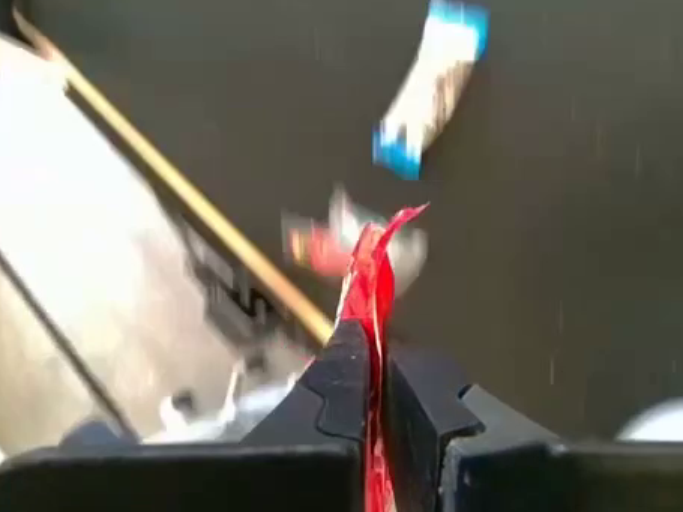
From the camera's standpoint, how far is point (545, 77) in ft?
0.884

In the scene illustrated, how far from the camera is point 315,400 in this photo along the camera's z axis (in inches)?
2.68

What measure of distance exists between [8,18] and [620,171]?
1.911 feet

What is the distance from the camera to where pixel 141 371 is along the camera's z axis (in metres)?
1.808

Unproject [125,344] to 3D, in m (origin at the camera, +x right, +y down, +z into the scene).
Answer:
(-0.827, 0.339, 1.838)

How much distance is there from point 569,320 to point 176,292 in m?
1.542

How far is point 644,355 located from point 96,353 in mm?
2063

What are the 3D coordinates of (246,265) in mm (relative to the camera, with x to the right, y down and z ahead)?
(-77, 7, 393)

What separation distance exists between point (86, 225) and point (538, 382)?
1.924m

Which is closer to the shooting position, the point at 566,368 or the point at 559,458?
the point at 559,458

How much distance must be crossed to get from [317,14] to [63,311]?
2090 mm

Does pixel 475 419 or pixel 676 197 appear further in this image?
pixel 676 197

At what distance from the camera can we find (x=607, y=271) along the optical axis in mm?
268

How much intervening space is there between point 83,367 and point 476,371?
6.869ft

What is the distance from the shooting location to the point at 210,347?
63.26 inches

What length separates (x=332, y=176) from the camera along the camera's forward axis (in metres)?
0.343

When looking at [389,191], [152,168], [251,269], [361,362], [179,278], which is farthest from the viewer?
[179,278]

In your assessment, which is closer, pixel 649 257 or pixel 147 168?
pixel 649 257

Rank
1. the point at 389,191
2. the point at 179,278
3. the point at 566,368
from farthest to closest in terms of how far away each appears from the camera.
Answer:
the point at 179,278
the point at 389,191
the point at 566,368

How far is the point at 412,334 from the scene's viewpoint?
0.331 metres

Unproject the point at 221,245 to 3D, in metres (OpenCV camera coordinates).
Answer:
(-0.100, -0.009, 0.403)

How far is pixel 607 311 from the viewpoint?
27.1 centimetres

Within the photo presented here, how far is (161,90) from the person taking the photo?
413 millimetres
